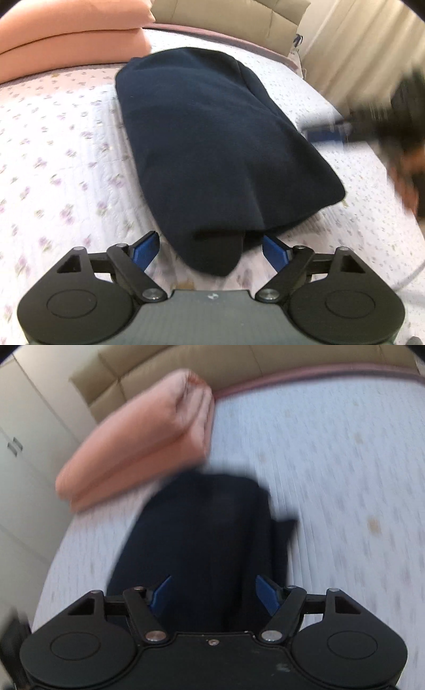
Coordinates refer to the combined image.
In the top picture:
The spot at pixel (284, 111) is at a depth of 49.9 cm.
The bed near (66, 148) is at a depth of 19.1 cm.
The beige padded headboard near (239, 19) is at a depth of 83.0 cm.
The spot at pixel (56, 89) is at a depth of 24.6 cm.
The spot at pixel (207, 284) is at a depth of 16.3 cm.
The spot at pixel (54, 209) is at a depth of 14.8 cm.
